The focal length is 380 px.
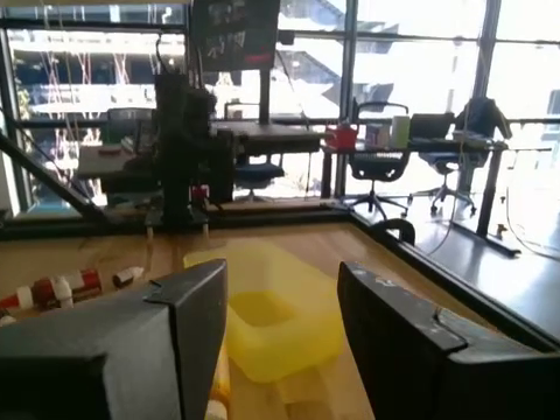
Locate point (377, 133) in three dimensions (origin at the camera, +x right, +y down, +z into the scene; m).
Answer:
(0.636, -0.503, 2.539)

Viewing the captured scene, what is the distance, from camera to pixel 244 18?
3.845 feet

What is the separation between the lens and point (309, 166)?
3.288 meters

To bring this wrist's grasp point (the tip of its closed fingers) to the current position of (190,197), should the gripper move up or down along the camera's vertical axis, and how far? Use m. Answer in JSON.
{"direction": "up", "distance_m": 0.044}

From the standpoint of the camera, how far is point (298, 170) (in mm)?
3523

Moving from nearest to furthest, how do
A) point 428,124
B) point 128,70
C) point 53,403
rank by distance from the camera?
point 53,403, point 428,124, point 128,70

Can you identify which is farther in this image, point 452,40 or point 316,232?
point 452,40

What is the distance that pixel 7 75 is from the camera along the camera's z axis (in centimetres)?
311.5

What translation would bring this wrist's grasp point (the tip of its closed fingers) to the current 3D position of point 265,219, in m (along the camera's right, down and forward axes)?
(-0.034, 0.002, 0.677)

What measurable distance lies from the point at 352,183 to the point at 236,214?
3.040m

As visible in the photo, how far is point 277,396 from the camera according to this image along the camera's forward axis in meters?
0.336

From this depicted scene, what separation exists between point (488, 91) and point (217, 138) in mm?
4367

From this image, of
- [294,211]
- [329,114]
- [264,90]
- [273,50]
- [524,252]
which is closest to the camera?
[294,211]

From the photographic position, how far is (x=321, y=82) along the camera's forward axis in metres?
3.666

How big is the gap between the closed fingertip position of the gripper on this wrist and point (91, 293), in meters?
0.457

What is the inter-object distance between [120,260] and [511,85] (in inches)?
184.93

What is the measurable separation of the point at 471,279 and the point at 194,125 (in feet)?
7.962

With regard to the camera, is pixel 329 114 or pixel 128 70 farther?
pixel 329 114

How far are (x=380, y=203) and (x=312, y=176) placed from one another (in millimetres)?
766

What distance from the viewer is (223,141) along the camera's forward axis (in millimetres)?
580

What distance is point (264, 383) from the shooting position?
13.81 inches

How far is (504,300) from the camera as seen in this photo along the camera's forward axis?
7.394 feet

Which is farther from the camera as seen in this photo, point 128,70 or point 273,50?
point 128,70

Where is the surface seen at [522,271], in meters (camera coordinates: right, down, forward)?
(1.622, 0.413, 2.645)

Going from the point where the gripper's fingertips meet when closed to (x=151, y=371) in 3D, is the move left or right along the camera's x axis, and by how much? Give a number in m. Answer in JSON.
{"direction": "left", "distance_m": 0.021}

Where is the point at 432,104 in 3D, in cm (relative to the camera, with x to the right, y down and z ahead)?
(153.0, -106.8, 392.8)

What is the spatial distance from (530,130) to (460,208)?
4.820 ft
